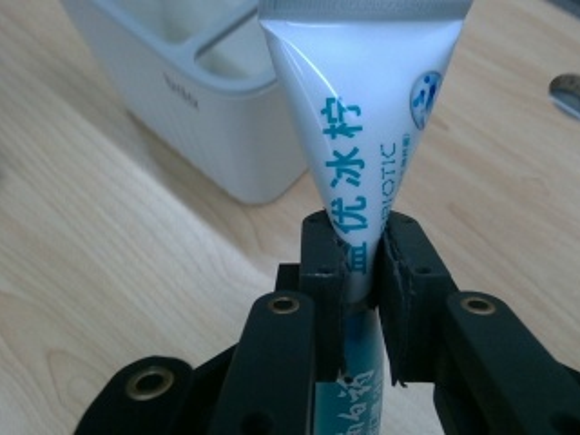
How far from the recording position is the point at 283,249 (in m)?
0.247

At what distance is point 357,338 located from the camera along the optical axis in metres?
0.096

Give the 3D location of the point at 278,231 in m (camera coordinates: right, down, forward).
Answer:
(-0.007, 0.009, 0.252)

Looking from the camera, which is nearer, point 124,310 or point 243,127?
point 243,127

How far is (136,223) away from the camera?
256 mm

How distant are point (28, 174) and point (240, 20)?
192mm

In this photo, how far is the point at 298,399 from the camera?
0.166 feet

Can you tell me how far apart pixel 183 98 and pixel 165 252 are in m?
0.104

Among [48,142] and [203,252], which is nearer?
[203,252]

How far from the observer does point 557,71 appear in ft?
1.011

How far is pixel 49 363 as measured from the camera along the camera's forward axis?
220 mm

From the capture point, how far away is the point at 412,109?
0.238 ft

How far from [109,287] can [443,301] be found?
0.699 ft

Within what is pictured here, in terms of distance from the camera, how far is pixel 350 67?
69mm

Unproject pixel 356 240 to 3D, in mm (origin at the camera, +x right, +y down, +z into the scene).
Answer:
(15, 5, 87)

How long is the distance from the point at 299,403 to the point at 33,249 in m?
0.251

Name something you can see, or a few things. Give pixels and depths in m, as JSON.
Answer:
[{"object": "white toothpaste tube", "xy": [365, 136], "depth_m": 0.074}, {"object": "white holder", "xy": [202, 109], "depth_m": 0.173}]

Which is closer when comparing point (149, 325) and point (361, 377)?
point (361, 377)
